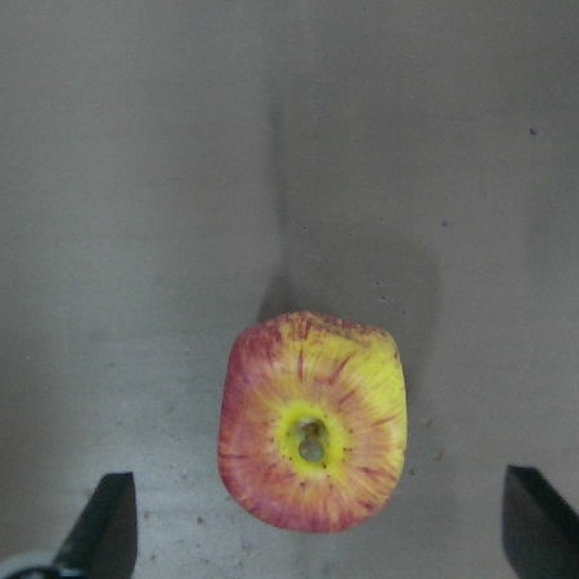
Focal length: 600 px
how far ahead of the gripper tips is the apple at <313, 417> along its axis
Answer in centimetres. Number only.
1.7
In the eye-in-hand camera, how far vertically is the apple at <313, 417> from the gripper's approach line (centimetres)?
1.3 up
